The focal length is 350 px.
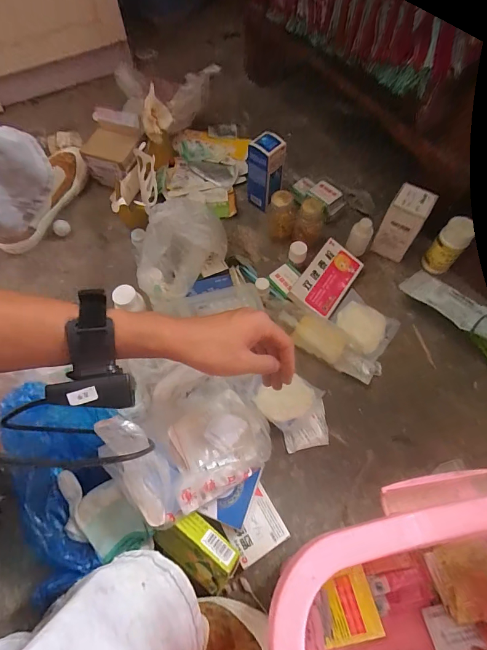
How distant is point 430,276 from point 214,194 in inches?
17.79

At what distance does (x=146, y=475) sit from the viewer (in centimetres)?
38.7

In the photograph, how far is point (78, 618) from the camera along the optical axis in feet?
0.779

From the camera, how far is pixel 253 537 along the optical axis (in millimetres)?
436

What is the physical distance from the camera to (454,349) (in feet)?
1.828

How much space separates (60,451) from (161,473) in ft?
0.518

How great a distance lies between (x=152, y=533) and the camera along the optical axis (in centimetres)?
42.6

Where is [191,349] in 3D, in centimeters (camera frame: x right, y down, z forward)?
(-4.6, 2.2, 30.6)

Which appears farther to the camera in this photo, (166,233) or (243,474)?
(166,233)

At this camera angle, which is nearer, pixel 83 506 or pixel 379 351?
pixel 83 506

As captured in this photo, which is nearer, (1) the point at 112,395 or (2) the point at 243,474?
(1) the point at 112,395

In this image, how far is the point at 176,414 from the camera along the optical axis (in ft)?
1.526

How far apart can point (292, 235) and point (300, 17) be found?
16.29 inches

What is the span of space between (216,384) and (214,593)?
25.0 centimetres

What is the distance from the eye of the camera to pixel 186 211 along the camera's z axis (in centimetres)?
53.2

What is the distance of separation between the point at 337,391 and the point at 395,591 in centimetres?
24.8

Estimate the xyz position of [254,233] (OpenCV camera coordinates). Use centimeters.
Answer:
(2.3, -18.2, 68.8)

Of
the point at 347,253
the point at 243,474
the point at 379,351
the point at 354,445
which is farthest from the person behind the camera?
the point at 347,253

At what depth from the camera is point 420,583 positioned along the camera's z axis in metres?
0.391

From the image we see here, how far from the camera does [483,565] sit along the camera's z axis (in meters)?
0.368

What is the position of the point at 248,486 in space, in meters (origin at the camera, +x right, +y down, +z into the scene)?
(0.007, 0.207, 0.444)

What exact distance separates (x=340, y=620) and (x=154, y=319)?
0.373 meters

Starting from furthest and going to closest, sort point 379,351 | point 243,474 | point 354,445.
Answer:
point 379,351 > point 354,445 > point 243,474
